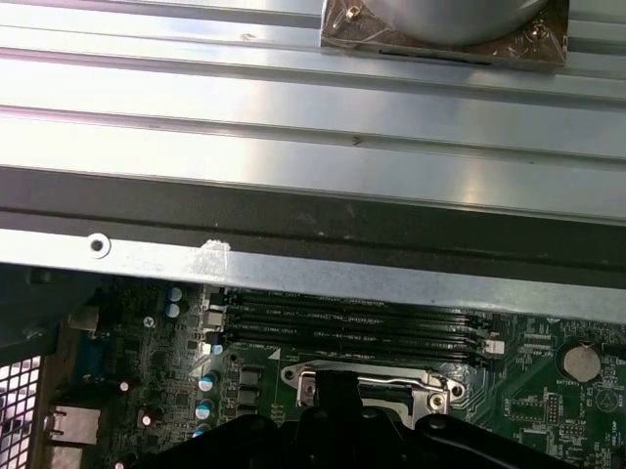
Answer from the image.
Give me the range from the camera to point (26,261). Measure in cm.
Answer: 7.4 cm
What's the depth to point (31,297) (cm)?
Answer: 13.7 cm
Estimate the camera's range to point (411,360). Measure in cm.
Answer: 21.5 cm
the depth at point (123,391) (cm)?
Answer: 21.2 cm
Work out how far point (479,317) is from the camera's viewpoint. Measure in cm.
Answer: 21.0 cm
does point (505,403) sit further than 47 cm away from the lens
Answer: nope
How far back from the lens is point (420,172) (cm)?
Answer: 25.3 cm
